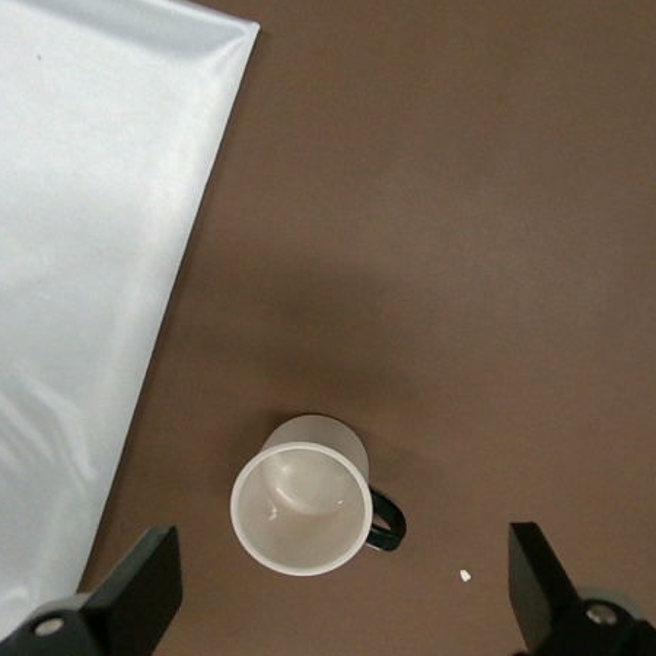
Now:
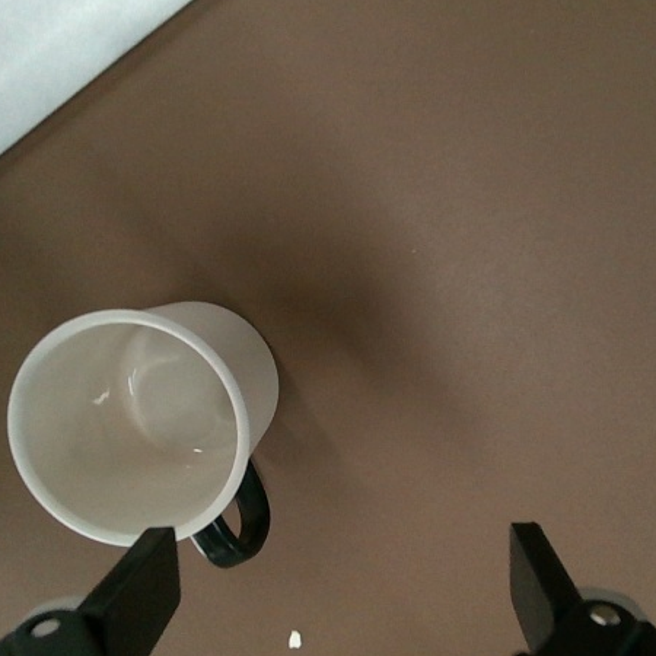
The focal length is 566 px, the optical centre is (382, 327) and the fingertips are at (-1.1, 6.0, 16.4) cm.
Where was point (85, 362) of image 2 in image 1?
[254, 495]
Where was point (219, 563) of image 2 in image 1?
[389, 549]
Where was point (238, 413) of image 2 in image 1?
[349, 467]
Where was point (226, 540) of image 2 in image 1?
[385, 534]
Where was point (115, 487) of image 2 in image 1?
[310, 545]
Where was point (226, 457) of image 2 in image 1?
[357, 495]
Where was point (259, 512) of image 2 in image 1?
[393, 512]
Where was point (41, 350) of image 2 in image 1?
[236, 502]
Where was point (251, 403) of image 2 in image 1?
[353, 459]
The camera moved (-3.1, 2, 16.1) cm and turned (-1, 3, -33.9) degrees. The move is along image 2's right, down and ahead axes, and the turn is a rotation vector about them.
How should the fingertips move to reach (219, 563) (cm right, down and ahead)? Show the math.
Same point in image 1: (389, 549)
Lens distortion: small
Corrected for the turn = (389, 549) rotated by (1, -3, 33.9) degrees = (239, 497)
Disparity in y = 497 - 563 = -66 px
Pixels from centre = 497 - 327 = 170 px
Depth = (focal length * move down - pixels from centre * move ahead) / disparity = (566 * 2 - 170 * 16.1) / (-66) = (1132 - 2737) / (-66) = -1605 / (-66) = 24.3 cm
Right of the camera = (x - centre x) * depth / focal length = (219 - 382) * 24.3 / 566 = -7.0 cm
Down from the camera = (y - centre y) * depth / focal length = (563 - 327) * 24.3 / 566 = 10.1 cm
From the fingertips = (right, down, depth) - fingertips = (-7.0, 10.1, 24.3) - (-1.1, 6.0, 16.4) = (-5.9, 4.1, 7.9) cm
Between the fingers? no
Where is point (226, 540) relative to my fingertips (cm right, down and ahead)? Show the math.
Same point in image 1: (385, 534)
Lens distortion: small
Corrected for the turn = (385, 534) rotated by (1, -3, 33.9) degrees = (244, 483)
Disparity in y = 483 - 540 = -57 px
Pixels from centre = 483 - 327 = 156 px
Depth = (focal length * move down - pixels from centre * move ahead) / disparity = (566 * 2 - 156 * 16.1) / (-57) = (1132 - 2511.6) / (-57) = -1379.6 / (-57) = 24.2 cm
Right of the camera = (x - centre x) * depth / focal length = (226 - 382) * 24.2 / 566 = -6.7 cm
Down from the camera = (y - centre y) * depth / focal length = (540 - 327) * 24.2 / 566 = 9.1 cm
From the fingertips = (right, down, depth) - fingertips = (-6.7, 9.1, 24.2) - (-1.1, 6.0, 16.4) = (-5.6, 3.1, 7.8) cm
Between the fingers? no
